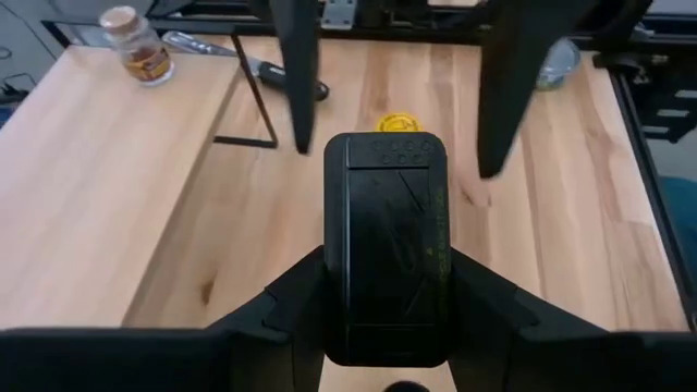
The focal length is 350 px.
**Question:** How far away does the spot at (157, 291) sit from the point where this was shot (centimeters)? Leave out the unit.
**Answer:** 39.5

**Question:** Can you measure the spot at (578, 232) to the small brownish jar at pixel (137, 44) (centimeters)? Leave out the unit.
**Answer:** 49.6

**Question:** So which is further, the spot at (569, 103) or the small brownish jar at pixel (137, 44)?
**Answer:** spot at (569, 103)

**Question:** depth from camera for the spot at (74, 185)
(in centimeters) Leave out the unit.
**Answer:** 29.0

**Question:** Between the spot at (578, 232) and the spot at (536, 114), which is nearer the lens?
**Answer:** spot at (578, 232)

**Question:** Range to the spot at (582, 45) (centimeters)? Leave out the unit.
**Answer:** 55.5

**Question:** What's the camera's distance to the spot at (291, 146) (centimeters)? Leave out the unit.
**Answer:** 48.7

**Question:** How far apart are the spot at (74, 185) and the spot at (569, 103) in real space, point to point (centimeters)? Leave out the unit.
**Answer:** 60.1

